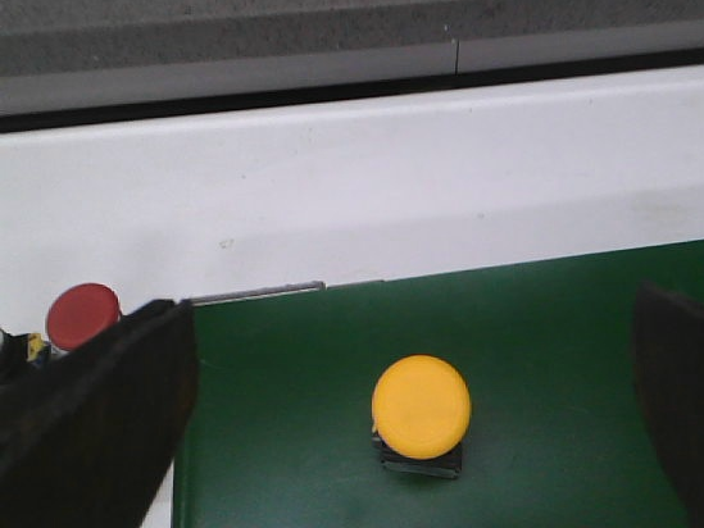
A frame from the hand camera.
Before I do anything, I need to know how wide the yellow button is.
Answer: Approximately 3.9cm.
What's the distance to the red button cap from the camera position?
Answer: 33.3cm from the camera.
